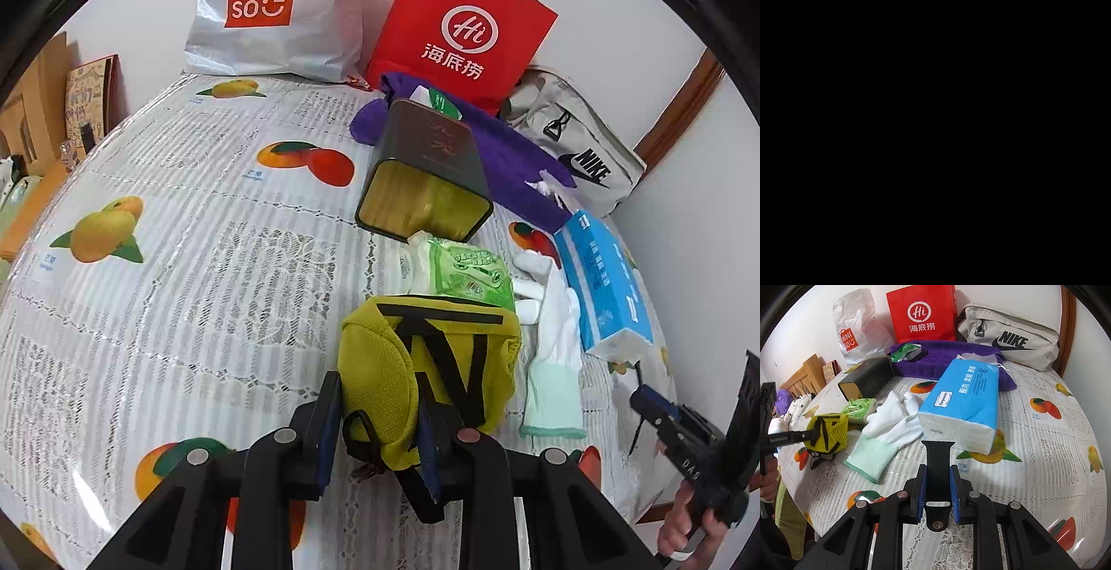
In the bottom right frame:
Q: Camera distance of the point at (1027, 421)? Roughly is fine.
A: 19 centimeters.
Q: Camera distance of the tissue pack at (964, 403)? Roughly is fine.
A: 14 centimeters.
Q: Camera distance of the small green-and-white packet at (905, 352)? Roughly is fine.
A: 32 centimeters.
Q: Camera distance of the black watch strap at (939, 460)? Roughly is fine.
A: 12 centimeters.
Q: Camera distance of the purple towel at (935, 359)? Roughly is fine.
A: 34 centimeters.
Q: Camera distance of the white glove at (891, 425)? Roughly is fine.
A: 20 centimeters.
